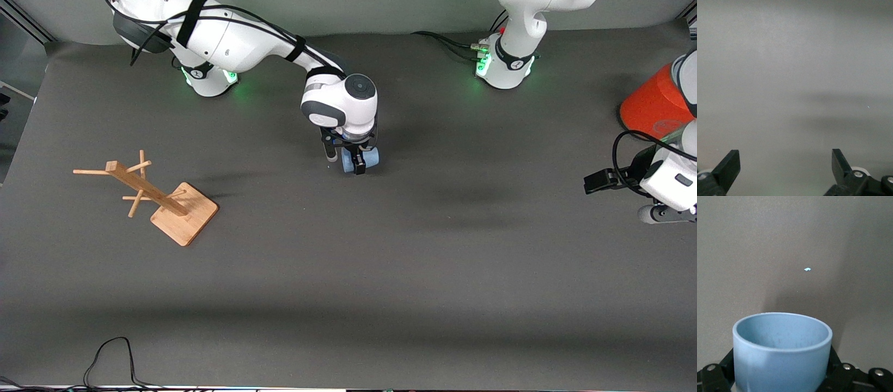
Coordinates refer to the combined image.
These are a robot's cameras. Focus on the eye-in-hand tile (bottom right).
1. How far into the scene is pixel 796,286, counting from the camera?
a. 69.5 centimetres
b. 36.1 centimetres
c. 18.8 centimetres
c
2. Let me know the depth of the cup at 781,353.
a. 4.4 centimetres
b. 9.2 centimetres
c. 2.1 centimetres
b
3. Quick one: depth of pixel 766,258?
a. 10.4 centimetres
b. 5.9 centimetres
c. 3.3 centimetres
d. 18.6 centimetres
d
